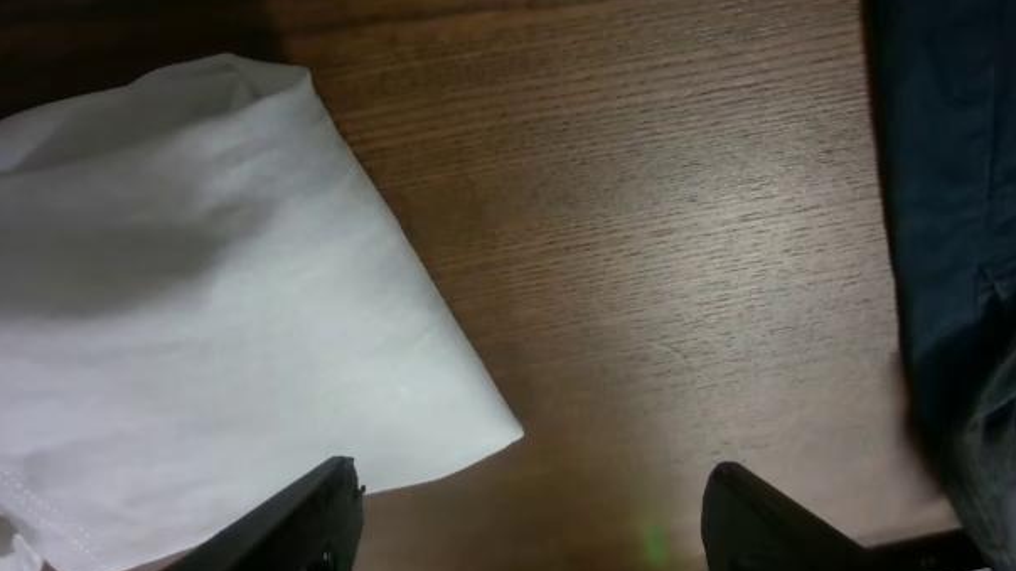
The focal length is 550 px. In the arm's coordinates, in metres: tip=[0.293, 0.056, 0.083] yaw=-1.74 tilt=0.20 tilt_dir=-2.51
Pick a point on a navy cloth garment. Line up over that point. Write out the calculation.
Navy cloth garment: at (971, 42)
Where the gripper would land: (490, 240)
Gap right in the picture ≈ 0.133 m
Gap up in the picture ≈ 0.057 m
Picture right, in the arm's axes = (cos(yaw), sin(yaw)) = (cos(-1.74), sin(-1.74)) = (-0.168, -0.986)
Picture up, in the arm's axes = (-sin(yaw), cos(yaw)) = (0.986, -0.168)
Move = gap right × picture right + gap up × picture up = 0.133 × (-0.168, -0.986) + 0.057 × (0.986, -0.168) = (0.034, -0.141) m
Goal = tip + move = (0.293, 0.056) + (0.034, -0.141) = (0.327, -0.085) m
Length of the move = √(0.034² + (-0.141)²) = 0.145 m
Already lined up (within 0.02 m)? 0.145 ≥ 0.02, so no
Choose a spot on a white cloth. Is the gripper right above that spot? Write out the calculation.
White cloth: at (235, 346)
Where the gripper would land: (490, 240)
Gap right in the picture ≈ -0.085 m
Gap up in the picture ≈ -0.032 m
Picture right, in the arm's axes = (cos(yaw), sin(yaw)) = (cos(-1.74), sin(-1.74)) = (-0.168, -0.986)
Picture up, in the arm's axes = (-sin(yaw), cos(yaw)) = (0.986, -0.168)
Move = gap right × picture right + gap up × picture up = -0.085 × (-0.168, -0.986) + (-0.032) × (0.986, -0.168) = (-0.017, 0.089) m
Goal = tip + move = (0.293, 0.056) + (-0.017, 0.089) = (0.276, 0.145) m
Length of the move = √((-0.017)² + 0.089²) = 0.091 m
Lined up (within 0.02 m)? 0.091 ≥ 0.02, so no
